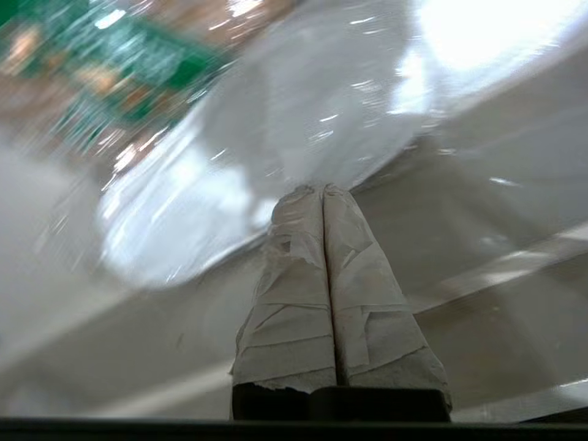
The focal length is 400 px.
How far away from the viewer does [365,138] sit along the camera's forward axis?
0.243 metres

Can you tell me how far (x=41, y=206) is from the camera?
0.363m

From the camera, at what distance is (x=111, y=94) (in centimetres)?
24.8

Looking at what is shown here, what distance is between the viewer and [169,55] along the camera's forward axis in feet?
0.764

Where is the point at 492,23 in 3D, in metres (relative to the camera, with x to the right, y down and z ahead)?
(0.108, -0.108, 0.217)

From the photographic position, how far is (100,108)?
0.255 m

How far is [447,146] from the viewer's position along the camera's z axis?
24.2cm

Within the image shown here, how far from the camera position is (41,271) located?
41.9 cm

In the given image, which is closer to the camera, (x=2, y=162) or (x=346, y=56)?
(x=346, y=56)

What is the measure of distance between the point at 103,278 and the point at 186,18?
0.997 feet

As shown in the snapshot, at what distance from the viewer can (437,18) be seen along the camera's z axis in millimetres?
215

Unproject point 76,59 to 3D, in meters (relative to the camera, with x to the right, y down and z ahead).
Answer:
(-0.132, -0.097, 0.233)

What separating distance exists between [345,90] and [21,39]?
0.194 meters

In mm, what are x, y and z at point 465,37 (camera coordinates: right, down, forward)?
(94, -101, 218)

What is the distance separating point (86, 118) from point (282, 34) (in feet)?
0.464

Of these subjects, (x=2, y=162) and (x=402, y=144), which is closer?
(x=402, y=144)

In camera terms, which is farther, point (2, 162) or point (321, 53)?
point (2, 162)

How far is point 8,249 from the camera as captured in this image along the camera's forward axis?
0.402 metres

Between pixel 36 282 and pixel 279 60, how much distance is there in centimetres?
38.0

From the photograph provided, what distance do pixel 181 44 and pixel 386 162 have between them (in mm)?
142
